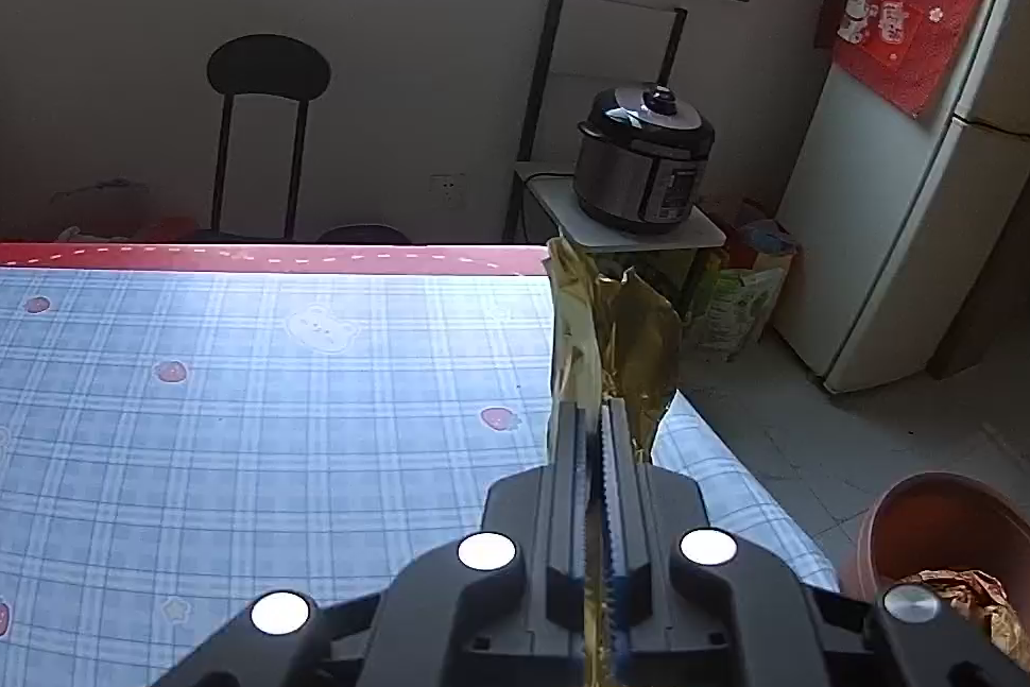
I'm trying to figure out if the pressure cooker or the gold wrapper located at column 977, row 595 is closer to the camera. Which?
Answer: The gold wrapper.
How far from the camera would you say the blue plaid cloth is?
Answer: 43.5 cm.
What depth would a depth sensor at the camera report for the round red-brown trash bin?
Answer: 57.1 cm.
need width of the pressure cooker
Answer: 25.7 cm.
